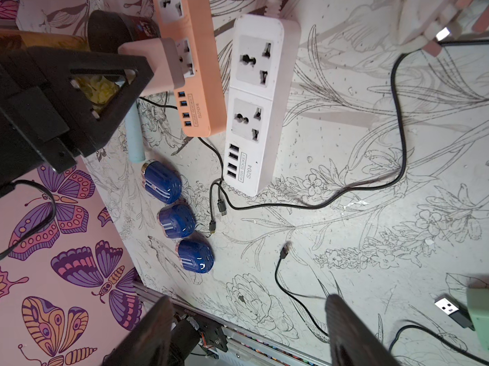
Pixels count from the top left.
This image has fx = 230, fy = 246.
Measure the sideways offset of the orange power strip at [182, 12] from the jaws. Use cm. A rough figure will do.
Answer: 6 cm left
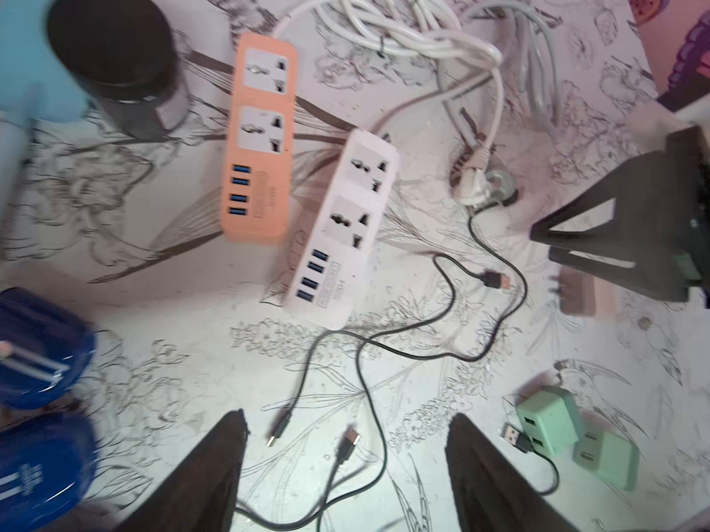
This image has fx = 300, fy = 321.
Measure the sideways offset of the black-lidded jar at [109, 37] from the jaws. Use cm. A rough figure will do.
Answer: 15 cm left
